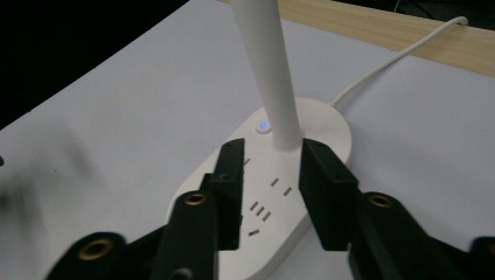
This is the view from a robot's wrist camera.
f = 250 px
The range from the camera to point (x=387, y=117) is 9.3 inches.
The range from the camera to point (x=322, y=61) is 11.9 inches.
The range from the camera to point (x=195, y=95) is 13.1 inches.
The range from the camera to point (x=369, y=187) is 8.1 inches.
